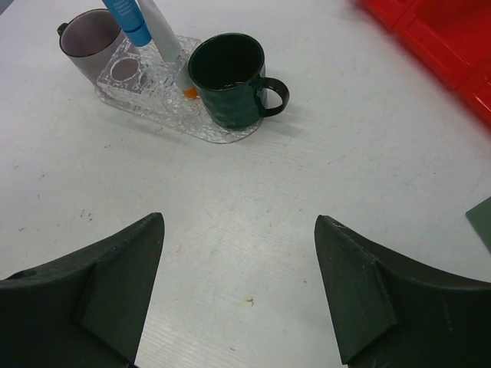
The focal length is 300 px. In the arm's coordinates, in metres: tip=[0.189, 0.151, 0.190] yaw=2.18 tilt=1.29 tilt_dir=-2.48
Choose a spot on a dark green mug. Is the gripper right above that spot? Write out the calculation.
Dark green mug: at (227, 68)
Going straight down, the gripper lands at: (270, 272)
Gap right in the image ≈ -0.045 m
Gap up in the image ≈ 0.253 m
Image right, in the arm's axes = (cos(yaw), sin(yaw)) = (cos(2.18), sin(2.18)) = (-0.572, 0.820)
Image up, in the arm's axes = (-sin(yaw), cos(yaw)) = (-0.820, -0.572)
Move = gap right × image right + gap up × image up = -0.045 × (-0.572, 0.820) + 0.253 × (-0.820, -0.572) = (-0.182, -0.182) m
Target = tip + move = (0.189, 0.151) + (-0.182, -0.182) = (0.007, -0.031) m
Length of the move = √((-0.182)² + (-0.182)²) = 0.257 m
Lined up (within 0.02 m)? 0.257 ≥ 0.02, so no
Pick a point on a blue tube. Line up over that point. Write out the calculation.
Blue tube: at (125, 11)
Going straight down, the gripper lands at: (270, 272)
Gap right in the image ≈ -0.136 m
Gap up in the image ≈ 0.254 m
Image right, in the arm's axes = (cos(yaw), sin(yaw)) = (cos(2.18), sin(2.18)) = (-0.572, 0.820)
Image up, in the arm's axes = (-sin(yaw), cos(yaw)) = (-0.820, -0.572)
Move = gap right × image right + gap up × image up = -0.136 × (-0.572, 0.820) + 0.254 × (-0.820, -0.572) = (-0.130, -0.257) m
Target = tip + move = (0.189, 0.151) + (-0.130, -0.257) = (0.059, -0.106) m
Length of the move = √((-0.130)² + (-0.257)²) = 0.288 m
Lined up before the move (within 0.02 m)? 0.288 ≥ 0.02, so no
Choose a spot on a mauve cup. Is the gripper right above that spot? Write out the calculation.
Mauve cup: at (93, 36)
Going straight down, the gripper lands at: (270, 272)
Gap right in the image ≈ -0.245 m
Gap up in the image ≈ 0.330 m
Image right, in the arm's axes = (cos(yaw), sin(yaw)) = (cos(2.18), sin(2.18)) = (-0.572, 0.820)
Image up, in the arm's axes = (-sin(yaw), cos(yaw)) = (-0.820, -0.572)
Move = gap right × image right + gap up × image up = -0.245 × (-0.572, 0.820) + 0.330 × (-0.820, -0.572) = (-0.130, -0.390) m
Target = tip + move = (0.189, 0.151) + (-0.130, -0.390) = (0.059, -0.239) m
Length of the move = √((-0.130)² + (-0.390)²) = 0.411 m
Lined up (within 0.02 m)? 0.411 ≥ 0.02, so no
